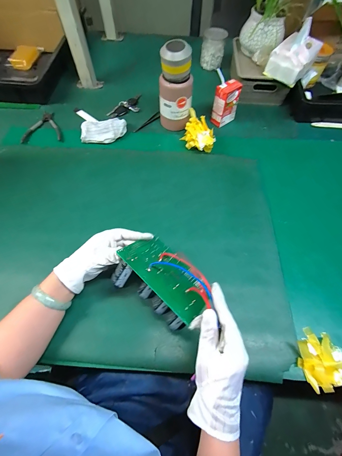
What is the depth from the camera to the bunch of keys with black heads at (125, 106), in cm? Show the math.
Edge pixels: (106, 114), (138, 103)
True span parallel to the image plane ≈ 10.8 cm
Span in the image = sqrt((138 - 106)^2 + (114 - 103)^2) = 34 px
Focal length ≈ 230 px
Depth = focal length * true span / span in the image = 230 * 10.8 / 34 = 73.1 cm
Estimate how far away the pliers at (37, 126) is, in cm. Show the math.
Edge pixels: (21, 138), (63, 138)
True span parallel to the image plane ≈ 12.4 cm
Span in the image = 63 - 21 = 42 px
Depth = focal length * true span / span in the image = 230 * 12.4 / 42 = 67.9 cm
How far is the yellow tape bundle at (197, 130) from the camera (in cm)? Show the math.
Edge pixels: (190, 107), (209, 152)
True span parallel to the image plane ≈ 13.6 cm
Span in the image = sqrt((209 - 190)^2 + (152 - 107)^2) = 49 px
Depth = focal length * true span / span in the image = 230 * 13.6 / 49 = 63.8 cm
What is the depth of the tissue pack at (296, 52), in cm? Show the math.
Edge pixels: (311, 24), (263, 72)
True span parallel to the image plane ≈ 19.1 cm
Span in the image = sqrt((311 - 263)^2 + (72 - 24)^2) = 68 px
Depth = focal length * true span / span in the image = 230 * 19.1 / 68 = 64.6 cm
